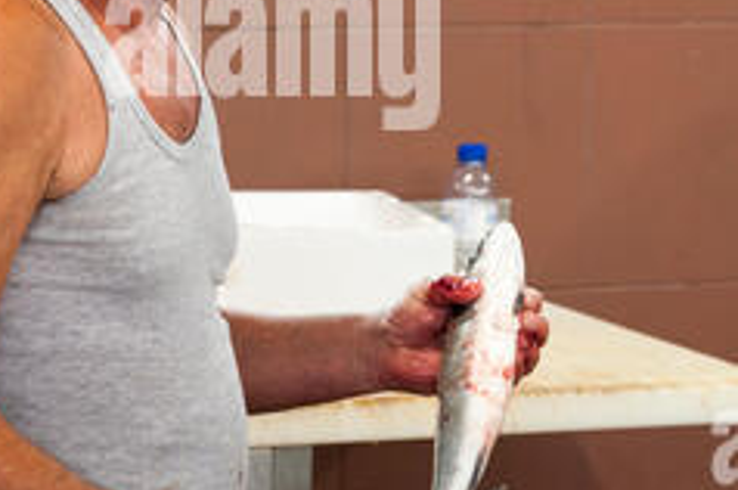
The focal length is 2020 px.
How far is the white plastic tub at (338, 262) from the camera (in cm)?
262.3
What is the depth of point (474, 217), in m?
3.307
